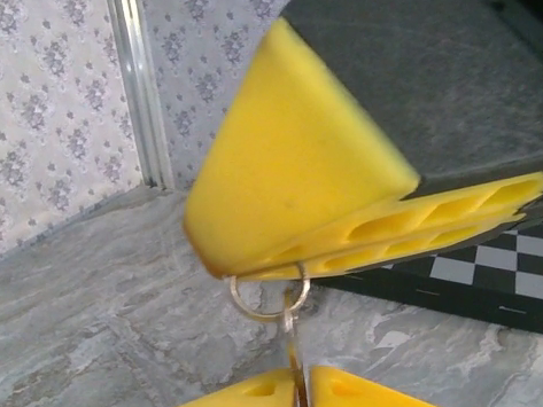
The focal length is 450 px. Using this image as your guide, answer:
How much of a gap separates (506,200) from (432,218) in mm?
14

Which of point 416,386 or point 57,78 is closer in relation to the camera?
point 416,386

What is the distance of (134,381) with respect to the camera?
389 mm

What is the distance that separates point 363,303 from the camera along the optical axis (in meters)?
0.470

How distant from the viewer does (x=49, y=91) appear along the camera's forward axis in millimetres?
669

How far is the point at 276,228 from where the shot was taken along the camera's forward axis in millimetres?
60

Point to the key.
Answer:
(293,342)

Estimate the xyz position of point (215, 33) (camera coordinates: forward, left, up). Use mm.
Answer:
(686, 84, 253)

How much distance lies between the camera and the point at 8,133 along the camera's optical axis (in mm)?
623

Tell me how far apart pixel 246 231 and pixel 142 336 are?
16.53 inches

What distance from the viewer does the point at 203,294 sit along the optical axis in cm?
50.3

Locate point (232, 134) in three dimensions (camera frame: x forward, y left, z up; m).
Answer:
(0.062, 0.005, 0.009)

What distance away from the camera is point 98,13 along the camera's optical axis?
0.725m

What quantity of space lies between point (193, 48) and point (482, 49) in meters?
0.712

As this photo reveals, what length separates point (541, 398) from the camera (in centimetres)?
35.1

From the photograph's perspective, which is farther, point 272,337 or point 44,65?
point 44,65

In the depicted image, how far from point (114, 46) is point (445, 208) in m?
0.796

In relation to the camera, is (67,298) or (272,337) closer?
(272,337)
